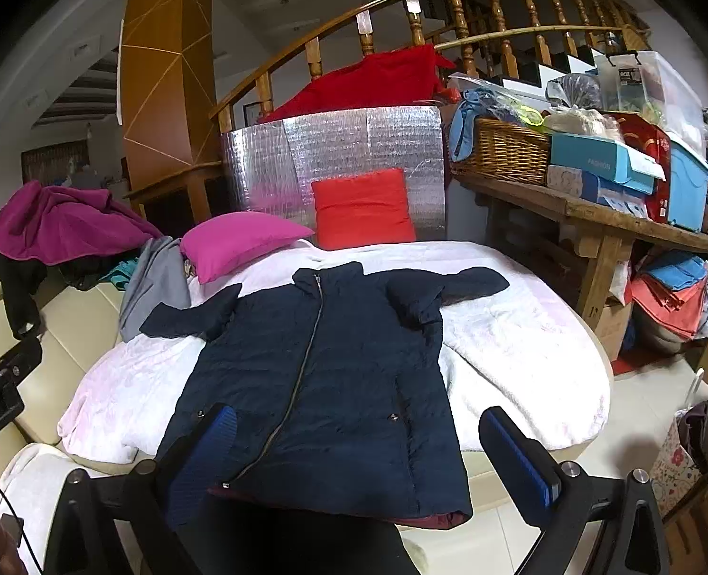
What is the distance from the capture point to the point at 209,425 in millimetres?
84

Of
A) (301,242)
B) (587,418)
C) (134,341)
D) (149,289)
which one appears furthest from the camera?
(301,242)

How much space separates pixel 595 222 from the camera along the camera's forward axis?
53.0 centimetres

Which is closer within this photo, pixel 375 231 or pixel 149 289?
pixel 149 289

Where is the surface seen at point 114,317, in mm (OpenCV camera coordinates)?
(-729, 68, 660)

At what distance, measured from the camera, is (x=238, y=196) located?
1250 millimetres

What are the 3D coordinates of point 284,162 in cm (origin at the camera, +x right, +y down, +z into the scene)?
(-31.0, -56.8, 119.7)

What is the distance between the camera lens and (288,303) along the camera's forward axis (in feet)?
2.151

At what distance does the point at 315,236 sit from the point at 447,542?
50.37 inches

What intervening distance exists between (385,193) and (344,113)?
403 mm

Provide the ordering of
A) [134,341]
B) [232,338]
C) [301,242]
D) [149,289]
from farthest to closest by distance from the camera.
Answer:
[301,242] > [149,289] > [134,341] > [232,338]

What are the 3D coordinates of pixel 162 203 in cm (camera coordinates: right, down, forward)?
(-83.0, -38.8, 103.5)

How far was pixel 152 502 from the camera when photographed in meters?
0.045

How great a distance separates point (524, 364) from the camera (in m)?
0.414

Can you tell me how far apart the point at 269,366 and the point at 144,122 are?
1231mm

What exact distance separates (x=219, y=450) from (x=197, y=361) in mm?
503

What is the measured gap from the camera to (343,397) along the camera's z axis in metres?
0.384

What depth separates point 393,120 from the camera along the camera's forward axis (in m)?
1.098

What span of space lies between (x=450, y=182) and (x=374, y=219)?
1.427ft

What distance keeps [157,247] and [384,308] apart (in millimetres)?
826

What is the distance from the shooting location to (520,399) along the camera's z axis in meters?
0.358

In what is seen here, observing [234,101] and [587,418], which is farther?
[234,101]

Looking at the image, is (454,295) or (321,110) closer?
(454,295)
